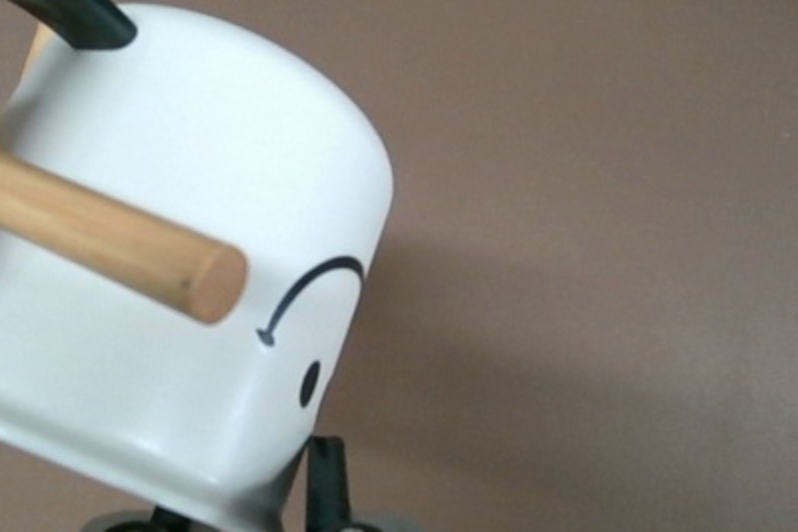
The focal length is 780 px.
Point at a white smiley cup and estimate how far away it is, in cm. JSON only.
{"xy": [203, 127], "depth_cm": 13.4}
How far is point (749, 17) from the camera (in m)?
0.449
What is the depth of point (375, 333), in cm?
42.6
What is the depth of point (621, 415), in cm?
41.8
